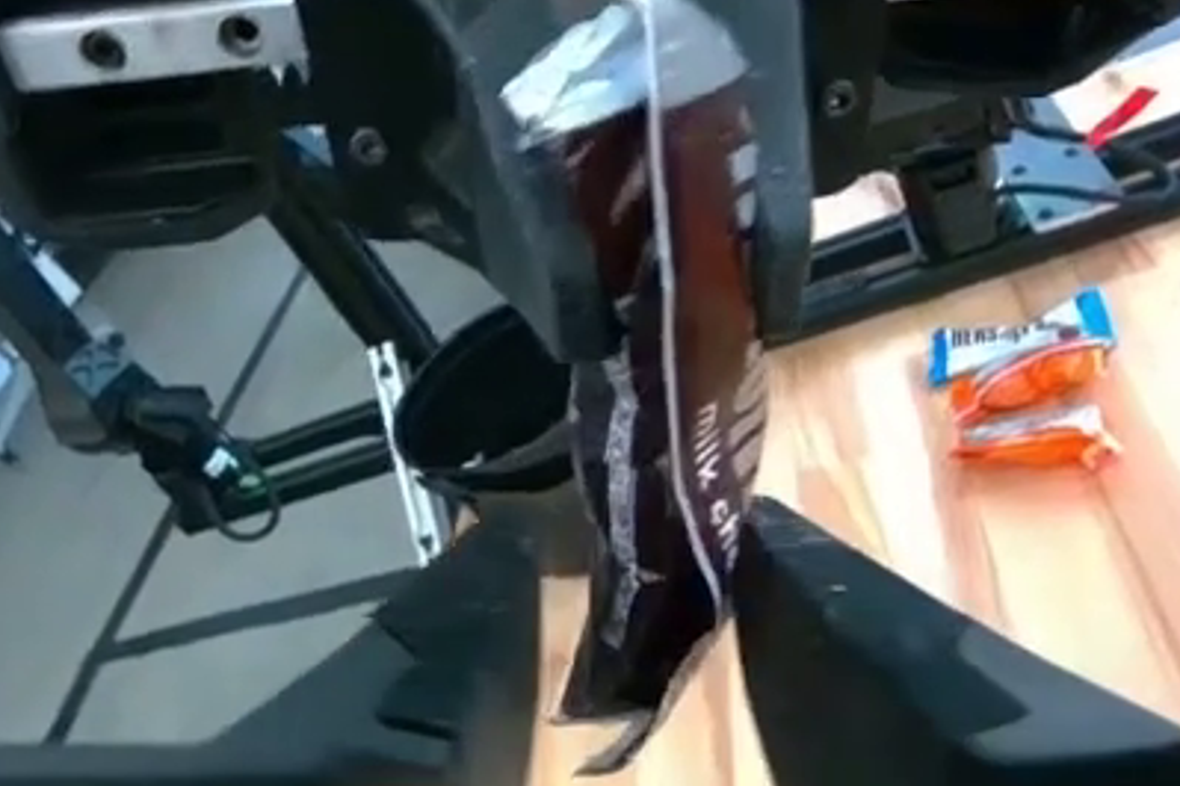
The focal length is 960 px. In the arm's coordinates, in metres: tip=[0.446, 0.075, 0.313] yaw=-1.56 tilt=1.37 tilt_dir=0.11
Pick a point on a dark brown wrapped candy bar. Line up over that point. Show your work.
Dark brown wrapped candy bar: at (646, 367)
Where the gripper would land: (659, 549)
Error right in the picture ≈ 0.012 m
Error up in the picture ≈ -0.015 m (measured parallel to the ground, though from here the point appears above the landing spot)
Picture right, in the arm's axes = (cos(yaw), sin(yaw)) = (cos(-1.56), sin(-1.56)) = (0.011, -1.000)
Picture up, in the arm's axes = (-sin(yaw), cos(yaw)) = (1.000, 0.011)
Move = error right · picture right + error up · picture up = 0.012 · (0.011, -1.000) + (-0.015) · (1.000, 0.011) = (-0.015, -0.012) m
Target = tip + move = (0.446, 0.075) + (-0.015, -0.012) = (0.431, 0.063) m
Distance to move = √((-0.015)² + (-0.012)²) = 0.019 m
Already lined up (within 0.02 m)? 0.019 < 0.02, so yes
